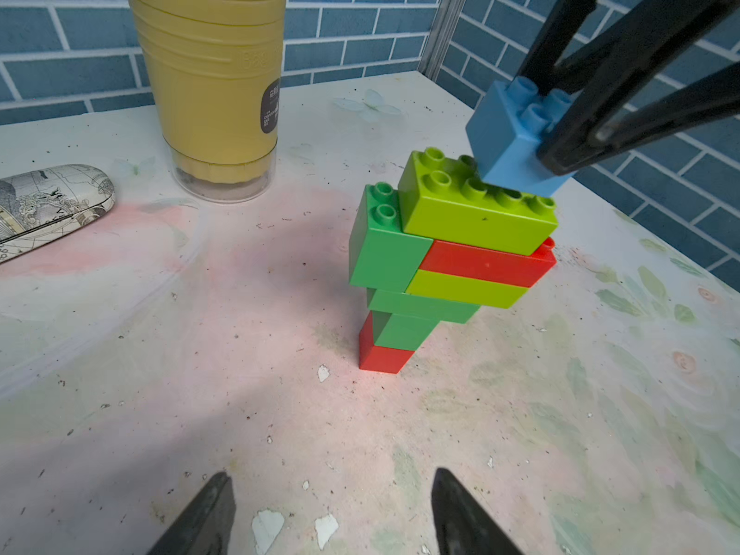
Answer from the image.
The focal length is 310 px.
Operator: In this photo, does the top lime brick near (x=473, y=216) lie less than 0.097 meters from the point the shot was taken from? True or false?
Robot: false
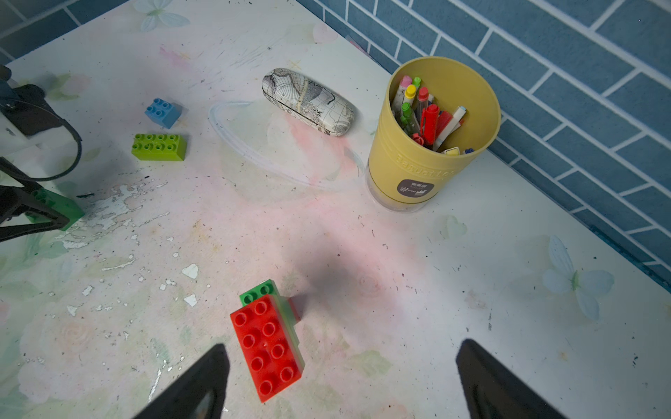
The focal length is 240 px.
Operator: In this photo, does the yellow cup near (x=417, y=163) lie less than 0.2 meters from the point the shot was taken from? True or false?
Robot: false
